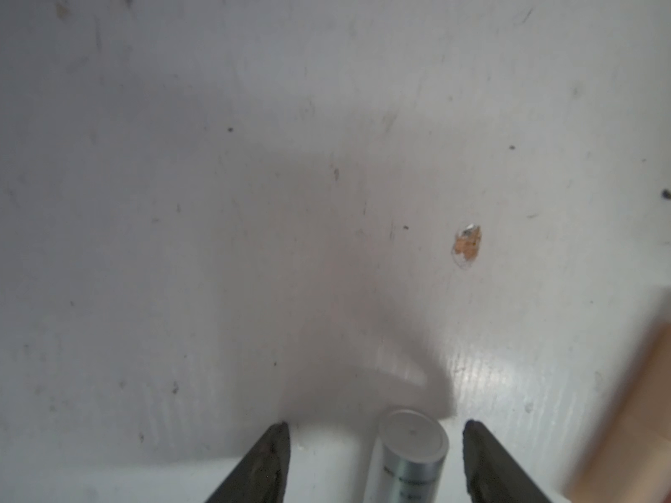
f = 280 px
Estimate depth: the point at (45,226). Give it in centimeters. The depth is 8.8 centimeters.
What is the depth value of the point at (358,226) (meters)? Estimated at 0.087 meters.
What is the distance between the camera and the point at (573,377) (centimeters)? That's 9.5 centimeters.
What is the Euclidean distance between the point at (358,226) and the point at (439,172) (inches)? That's roughly 1.1 inches.
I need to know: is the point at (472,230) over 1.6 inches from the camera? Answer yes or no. yes
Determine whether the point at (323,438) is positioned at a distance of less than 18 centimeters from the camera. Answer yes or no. yes
